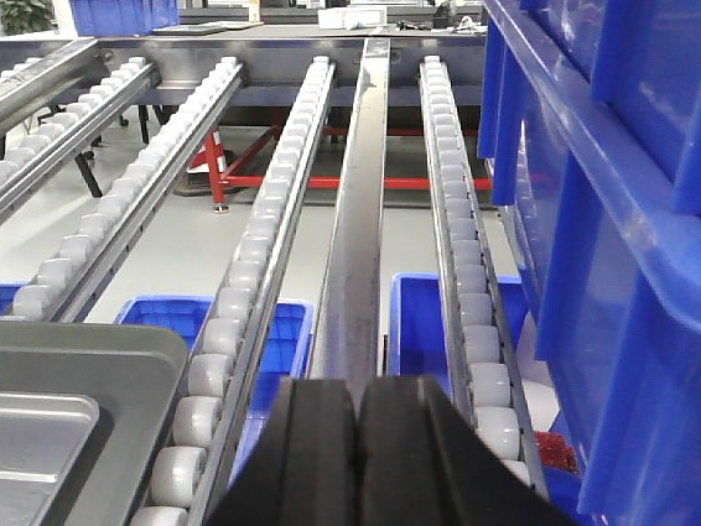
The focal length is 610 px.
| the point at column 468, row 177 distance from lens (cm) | 62.7 |
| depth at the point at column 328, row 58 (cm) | 98.5 |
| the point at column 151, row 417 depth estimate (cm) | 33.6 |
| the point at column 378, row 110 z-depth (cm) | 70.7 |
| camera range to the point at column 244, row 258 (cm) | 51.8 |
